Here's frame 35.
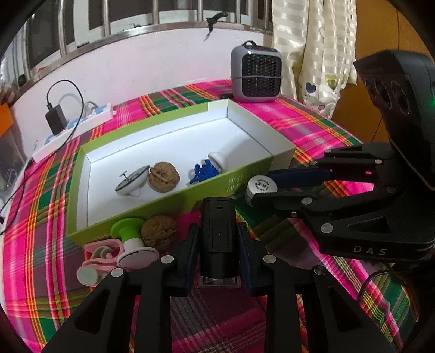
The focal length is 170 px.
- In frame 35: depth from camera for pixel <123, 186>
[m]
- About 0.142 m.
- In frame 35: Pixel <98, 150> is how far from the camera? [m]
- I'd estimate 0.194 m.
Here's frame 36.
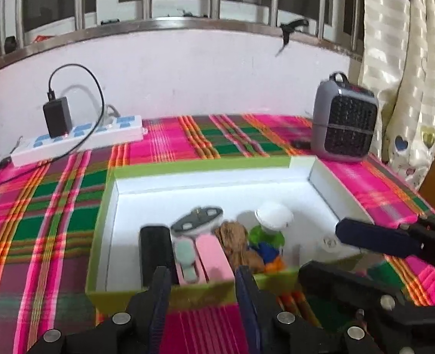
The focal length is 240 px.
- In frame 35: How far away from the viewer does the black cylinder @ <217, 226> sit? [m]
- It's roughly 0.111 m from the lens.
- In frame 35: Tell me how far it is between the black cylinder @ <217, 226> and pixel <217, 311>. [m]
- 0.066 m
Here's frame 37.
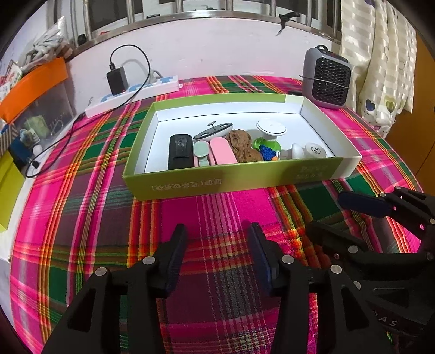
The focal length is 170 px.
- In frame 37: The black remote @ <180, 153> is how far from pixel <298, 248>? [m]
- About 0.134 m.
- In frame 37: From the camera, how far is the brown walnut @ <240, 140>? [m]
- The brown walnut @ <240, 140> sits about 0.157 m away.
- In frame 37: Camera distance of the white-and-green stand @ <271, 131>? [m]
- Its depth is about 0.157 m.
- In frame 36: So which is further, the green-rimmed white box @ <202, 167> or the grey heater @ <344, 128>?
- The more distant is the grey heater.
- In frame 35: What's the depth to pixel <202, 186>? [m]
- Maybe 0.132 m.
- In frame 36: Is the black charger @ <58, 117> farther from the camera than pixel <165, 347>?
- Yes
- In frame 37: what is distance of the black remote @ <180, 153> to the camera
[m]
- Around 0.155 m.
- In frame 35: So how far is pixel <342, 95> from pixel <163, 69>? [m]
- Looks like 0.929 m.
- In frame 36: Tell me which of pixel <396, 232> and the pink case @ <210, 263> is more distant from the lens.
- The pink case @ <210, 263> sits farther back.
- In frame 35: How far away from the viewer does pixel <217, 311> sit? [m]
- Approximately 0.095 m.
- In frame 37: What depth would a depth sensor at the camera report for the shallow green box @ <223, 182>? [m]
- The depth is 0.139 m.
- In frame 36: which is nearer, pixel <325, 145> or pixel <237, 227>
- pixel <237, 227>
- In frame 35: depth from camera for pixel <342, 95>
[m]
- Estimated at 0.652 m.
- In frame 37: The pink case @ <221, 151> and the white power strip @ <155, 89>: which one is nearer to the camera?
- I'd say the pink case.
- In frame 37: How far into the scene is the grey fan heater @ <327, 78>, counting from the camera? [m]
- Somewhere near 0.233 m.
